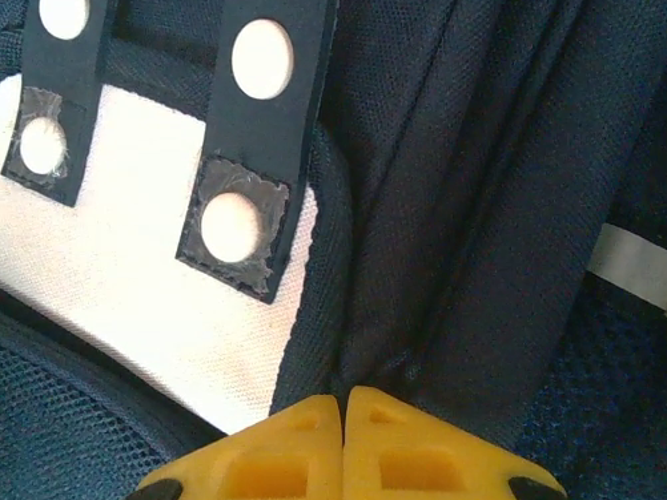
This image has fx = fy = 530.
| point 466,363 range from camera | 9.3cm |
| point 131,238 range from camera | 12.0cm |
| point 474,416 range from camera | 9.4cm |
